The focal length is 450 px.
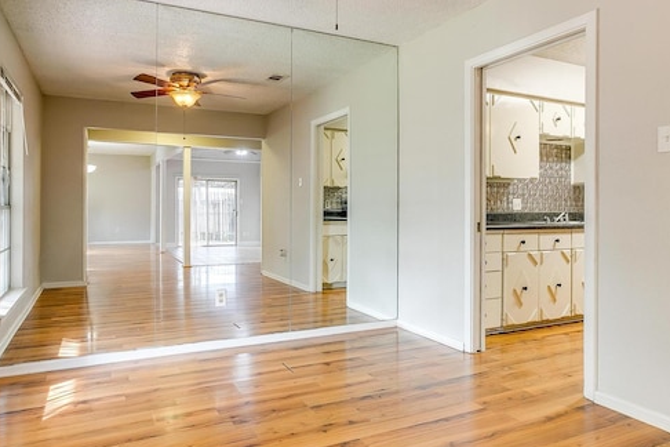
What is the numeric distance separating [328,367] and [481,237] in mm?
1420

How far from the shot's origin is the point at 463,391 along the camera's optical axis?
2.61 m

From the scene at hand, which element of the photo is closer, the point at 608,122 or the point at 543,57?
the point at 608,122

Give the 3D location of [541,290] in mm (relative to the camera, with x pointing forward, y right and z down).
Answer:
(3996, 1746, 572)

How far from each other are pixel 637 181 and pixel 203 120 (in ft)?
10.0

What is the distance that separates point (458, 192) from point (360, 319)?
1.47 m

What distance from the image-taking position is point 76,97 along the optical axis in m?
4.29

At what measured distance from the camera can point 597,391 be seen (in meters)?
2.50

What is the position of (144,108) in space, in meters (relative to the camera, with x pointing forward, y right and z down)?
(3.68, -1.59, -0.95)

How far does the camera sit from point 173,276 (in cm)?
419

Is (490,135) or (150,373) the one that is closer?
(150,373)

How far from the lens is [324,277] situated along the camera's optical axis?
14.7 feet

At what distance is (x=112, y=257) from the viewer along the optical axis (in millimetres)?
4295

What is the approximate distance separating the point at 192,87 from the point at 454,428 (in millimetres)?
3055

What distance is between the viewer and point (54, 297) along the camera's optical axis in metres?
4.39

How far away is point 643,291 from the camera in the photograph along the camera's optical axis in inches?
90.6

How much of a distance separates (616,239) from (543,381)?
958 millimetres

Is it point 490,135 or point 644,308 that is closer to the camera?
point 644,308

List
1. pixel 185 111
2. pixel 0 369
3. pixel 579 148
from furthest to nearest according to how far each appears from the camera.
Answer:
pixel 579 148 > pixel 185 111 > pixel 0 369

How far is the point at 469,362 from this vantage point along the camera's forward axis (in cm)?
312

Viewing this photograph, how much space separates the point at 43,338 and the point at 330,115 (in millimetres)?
3024

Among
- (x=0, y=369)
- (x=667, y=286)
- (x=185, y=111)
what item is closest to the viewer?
(x=667, y=286)

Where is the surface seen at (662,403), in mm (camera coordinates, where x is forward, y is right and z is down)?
(2230, 1527, 844)
